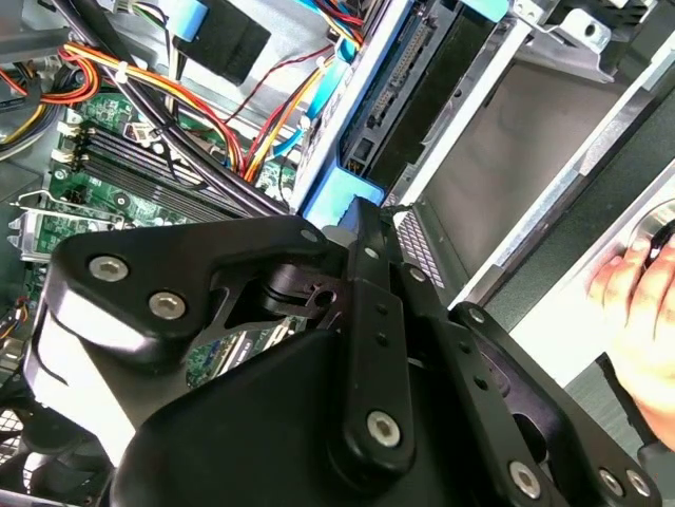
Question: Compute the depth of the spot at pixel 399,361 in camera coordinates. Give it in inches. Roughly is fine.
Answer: approx. 3 inches

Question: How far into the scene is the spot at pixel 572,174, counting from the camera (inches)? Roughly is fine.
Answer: approx. 6 inches

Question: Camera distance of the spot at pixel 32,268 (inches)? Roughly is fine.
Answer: approx. 13 inches

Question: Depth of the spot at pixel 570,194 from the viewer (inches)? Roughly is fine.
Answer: approx. 6 inches

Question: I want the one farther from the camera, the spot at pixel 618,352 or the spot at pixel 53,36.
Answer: the spot at pixel 618,352

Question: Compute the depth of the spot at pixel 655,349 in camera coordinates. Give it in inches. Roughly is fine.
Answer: approx. 13 inches

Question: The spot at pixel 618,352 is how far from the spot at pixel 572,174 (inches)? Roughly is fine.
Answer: approx. 12 inches

